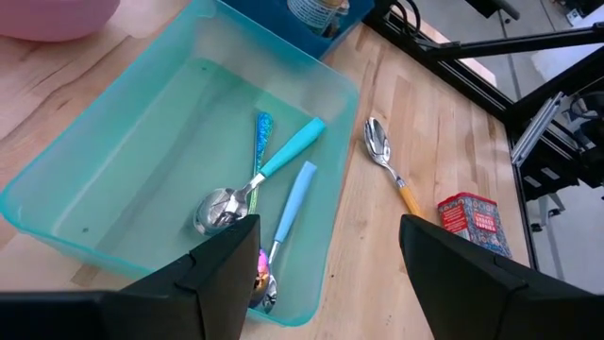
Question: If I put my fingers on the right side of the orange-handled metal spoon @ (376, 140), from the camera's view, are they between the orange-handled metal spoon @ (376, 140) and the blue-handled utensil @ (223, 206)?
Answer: no

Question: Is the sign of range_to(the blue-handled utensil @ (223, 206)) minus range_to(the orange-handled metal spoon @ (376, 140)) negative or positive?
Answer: negative

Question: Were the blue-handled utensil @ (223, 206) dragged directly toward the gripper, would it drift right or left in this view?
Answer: right

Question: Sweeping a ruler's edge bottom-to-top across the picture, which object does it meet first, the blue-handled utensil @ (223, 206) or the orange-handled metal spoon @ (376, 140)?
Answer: the blue-handled utensil

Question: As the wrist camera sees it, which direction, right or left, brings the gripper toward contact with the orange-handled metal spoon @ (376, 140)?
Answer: right

